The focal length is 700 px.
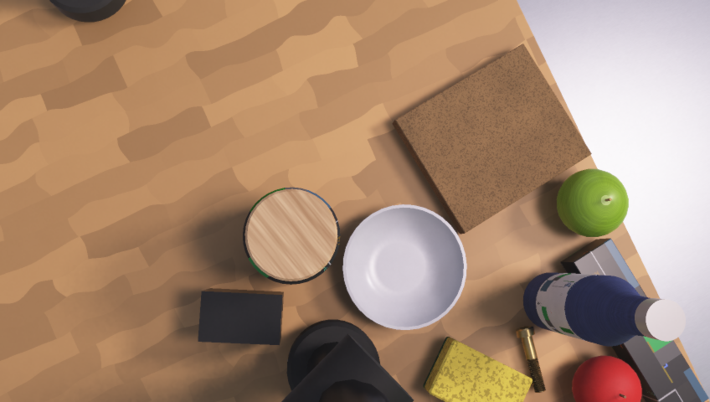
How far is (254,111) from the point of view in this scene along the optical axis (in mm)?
725

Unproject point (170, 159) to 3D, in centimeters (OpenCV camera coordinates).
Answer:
(-18.9, -4.2, 71.4)

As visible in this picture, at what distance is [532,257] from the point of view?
737 millimetres

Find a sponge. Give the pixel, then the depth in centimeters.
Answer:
(473,377), 68.6 centimeters

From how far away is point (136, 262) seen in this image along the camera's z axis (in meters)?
0.703

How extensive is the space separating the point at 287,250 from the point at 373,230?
15.0 centimetres

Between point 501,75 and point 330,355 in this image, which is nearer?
point 330,355

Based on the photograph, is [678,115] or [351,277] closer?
[351,277]

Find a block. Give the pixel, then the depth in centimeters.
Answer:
(240,316), 64.4 centimeters

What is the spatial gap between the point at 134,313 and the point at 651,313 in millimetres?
477

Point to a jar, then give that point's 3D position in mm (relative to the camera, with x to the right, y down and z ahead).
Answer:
[291,235], at (-53, 29, 584)

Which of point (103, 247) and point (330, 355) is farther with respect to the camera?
point (103, 247)

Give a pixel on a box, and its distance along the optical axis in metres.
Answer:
(491,138), 0.720 metres

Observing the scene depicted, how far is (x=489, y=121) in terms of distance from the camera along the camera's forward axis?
72.1 cm

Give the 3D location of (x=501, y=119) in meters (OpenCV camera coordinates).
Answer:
(0.151, -0.084, 0.722)

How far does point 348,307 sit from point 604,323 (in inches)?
10.12

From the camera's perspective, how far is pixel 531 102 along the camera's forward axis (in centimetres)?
72.6

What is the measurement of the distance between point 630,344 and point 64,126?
24.07 inches

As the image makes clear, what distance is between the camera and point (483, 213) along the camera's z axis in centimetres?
71.3

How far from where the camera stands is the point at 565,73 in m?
1.622

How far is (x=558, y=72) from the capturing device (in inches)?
63.82
